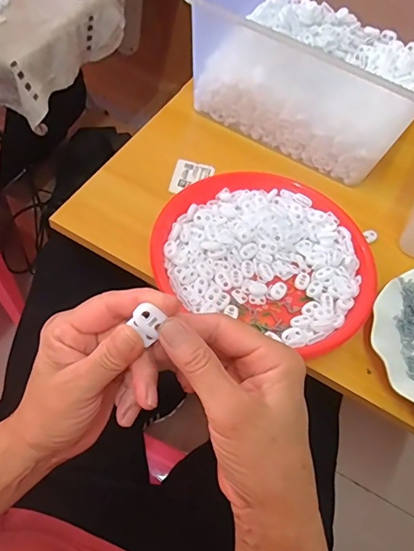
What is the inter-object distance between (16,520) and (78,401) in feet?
0.55

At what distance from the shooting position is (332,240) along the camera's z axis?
0.52m

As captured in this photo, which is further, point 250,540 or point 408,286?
point 408,286

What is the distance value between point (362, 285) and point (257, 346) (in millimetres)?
288

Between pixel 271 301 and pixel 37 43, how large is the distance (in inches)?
19.94

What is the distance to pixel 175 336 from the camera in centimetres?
23.3

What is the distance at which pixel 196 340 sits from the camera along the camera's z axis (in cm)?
23.4

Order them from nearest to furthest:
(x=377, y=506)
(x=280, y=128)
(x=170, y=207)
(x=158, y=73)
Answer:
1. (x=170, y=207)
2. (x=280, y=128)
3. (x=377, y=506)
4. (x=158, y=73)

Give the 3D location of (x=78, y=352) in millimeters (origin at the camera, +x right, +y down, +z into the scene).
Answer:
(-78, 48, 257)

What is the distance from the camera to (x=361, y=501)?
834 millimetres

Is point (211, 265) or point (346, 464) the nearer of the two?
point (211, 265)

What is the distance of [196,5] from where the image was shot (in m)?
0.52

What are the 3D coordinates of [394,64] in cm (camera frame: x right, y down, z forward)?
(25.1, -27.9, 66.6)

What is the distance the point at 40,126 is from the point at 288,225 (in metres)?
0.43

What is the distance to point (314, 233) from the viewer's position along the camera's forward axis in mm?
519

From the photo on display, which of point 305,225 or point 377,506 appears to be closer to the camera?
point 305,225

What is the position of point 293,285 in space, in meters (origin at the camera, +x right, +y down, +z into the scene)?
(0.093, 0.014, 0.495)

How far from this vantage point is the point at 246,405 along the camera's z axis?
0.22m

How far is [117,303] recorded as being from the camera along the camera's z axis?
24.3 centimetres

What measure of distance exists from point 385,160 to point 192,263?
32.5 centimetres

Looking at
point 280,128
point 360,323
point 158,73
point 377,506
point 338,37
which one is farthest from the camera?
point 158,73

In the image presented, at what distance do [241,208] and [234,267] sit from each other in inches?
2.90

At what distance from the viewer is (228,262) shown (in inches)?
19.44
